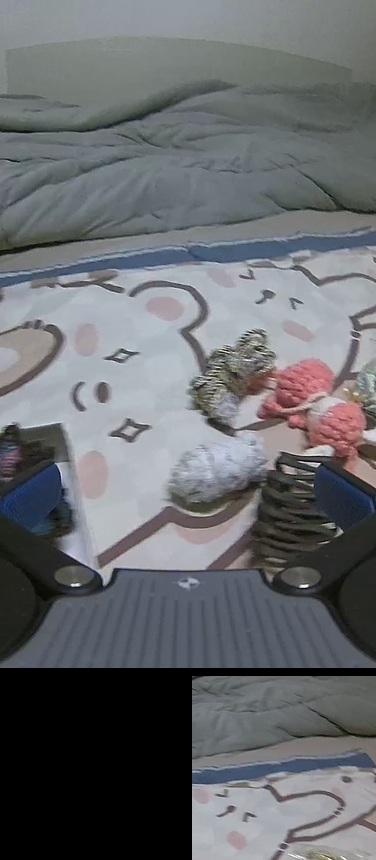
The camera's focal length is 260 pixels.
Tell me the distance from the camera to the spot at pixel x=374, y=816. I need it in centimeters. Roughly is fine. around 44 centimeters
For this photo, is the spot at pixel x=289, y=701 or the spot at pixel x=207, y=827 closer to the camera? the spot at pixel x=207, y=827
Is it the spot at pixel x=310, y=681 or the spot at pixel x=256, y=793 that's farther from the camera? the spot at pixel x=310, y=681
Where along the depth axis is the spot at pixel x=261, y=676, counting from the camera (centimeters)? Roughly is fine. around 88 centimeters
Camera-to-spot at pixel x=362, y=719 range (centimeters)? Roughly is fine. around 77 centimeters
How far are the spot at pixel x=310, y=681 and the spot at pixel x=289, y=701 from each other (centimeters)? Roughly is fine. around 13 centimeters
